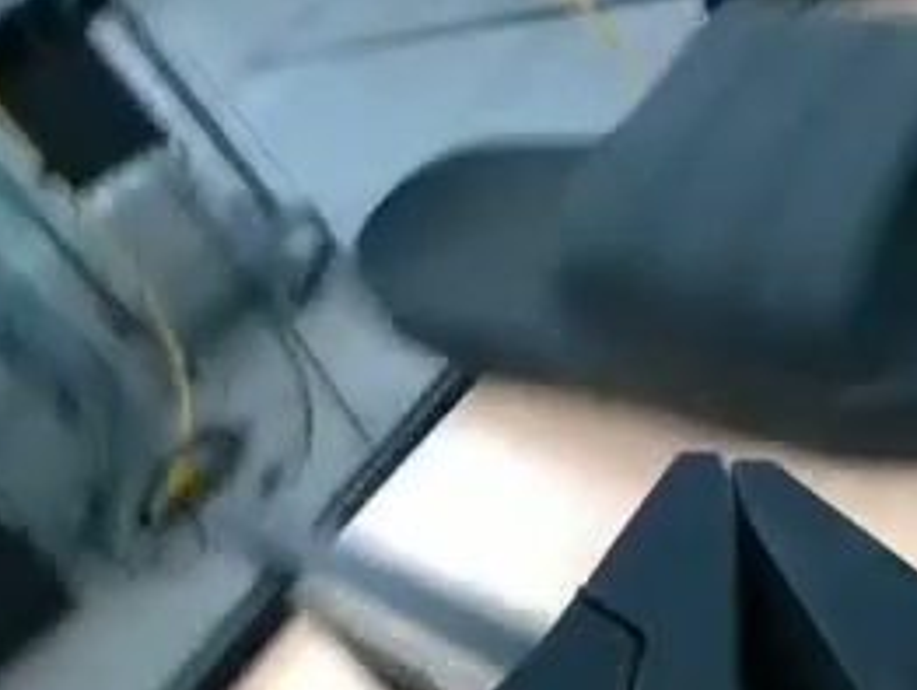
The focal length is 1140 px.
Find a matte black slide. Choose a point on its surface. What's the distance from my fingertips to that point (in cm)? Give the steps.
Where the fingertips would meet: pixel (730, 497), depth ≈ 11.0 cm
Matte black slide: pixel (869, 250), depth ≈ 21.4 cm
Forward = object depth − fingertip depth = 21.4 − 11.0 = 10.4 cm
Right of the fingertips ≈ 3.6 cm
Down from the fingertips ≈ -2.8 cm
Straight-line distance = √(forward² + right² + down²) = √(10.4² + 3.6² + (-2.8)²) = 11.4 cm
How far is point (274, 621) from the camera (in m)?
0.533
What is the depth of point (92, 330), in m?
2.545
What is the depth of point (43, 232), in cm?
246.1
